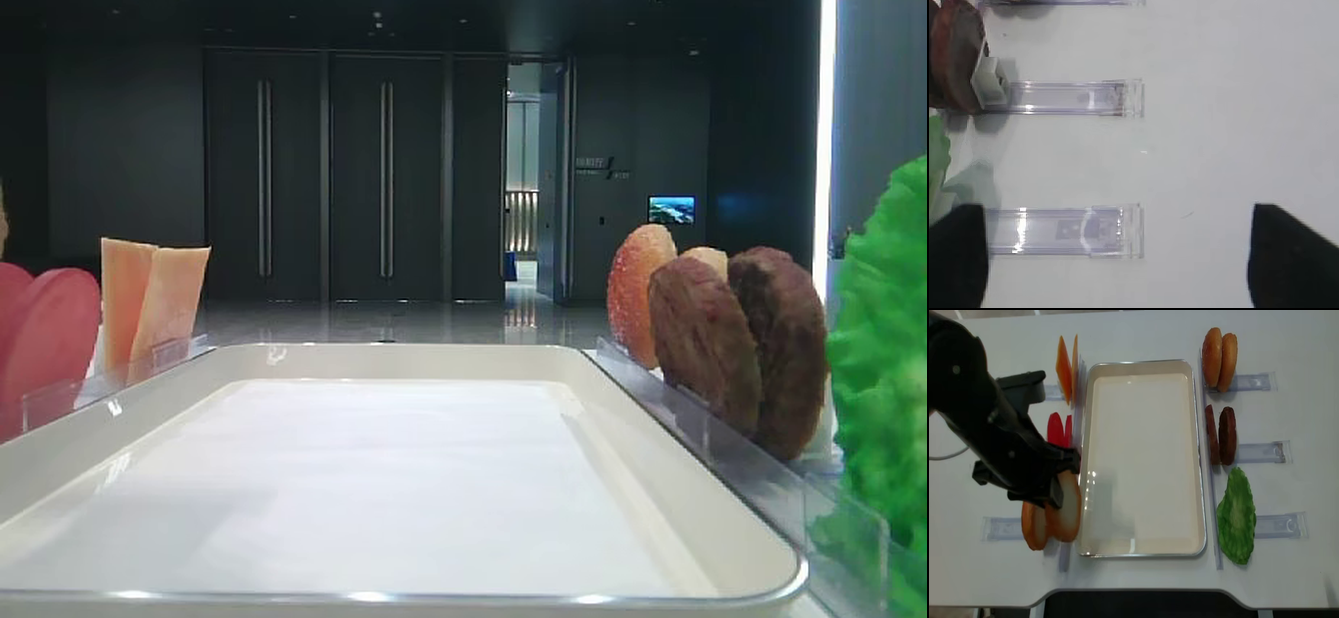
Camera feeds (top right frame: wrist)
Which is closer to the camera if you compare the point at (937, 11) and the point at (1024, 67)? It's the point at (937, 11).
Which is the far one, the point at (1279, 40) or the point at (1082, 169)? The point at (1279, 40) is further.
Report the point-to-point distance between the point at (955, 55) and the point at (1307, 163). ~10 inches
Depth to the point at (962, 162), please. Around 14 inches.
